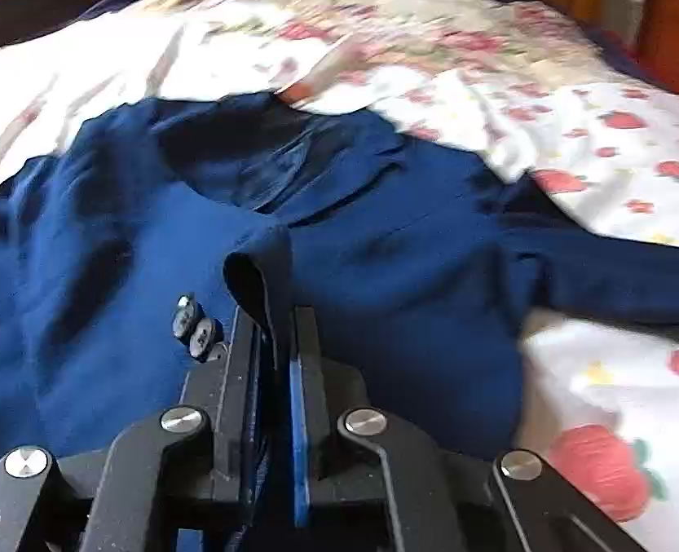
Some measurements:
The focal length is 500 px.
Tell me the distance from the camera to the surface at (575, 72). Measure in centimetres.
Approximately 81.1 centimeters.
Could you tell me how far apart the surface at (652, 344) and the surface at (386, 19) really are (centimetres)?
They're about 108.0 centimeters apart.
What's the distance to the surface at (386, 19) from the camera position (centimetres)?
Around 114.3 centimeters.
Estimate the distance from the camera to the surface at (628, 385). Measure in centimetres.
29.9 centimeters from the camera.
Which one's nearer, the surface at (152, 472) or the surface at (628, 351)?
The surface at (152, 472) is nearer.
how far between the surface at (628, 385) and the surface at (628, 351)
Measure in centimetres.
My estimate is 3.3 centimeters.
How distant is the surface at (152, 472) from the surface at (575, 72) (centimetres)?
They're about 96.7 centimeters apart.
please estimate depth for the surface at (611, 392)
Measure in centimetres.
Depth: 29.5 centimeters.
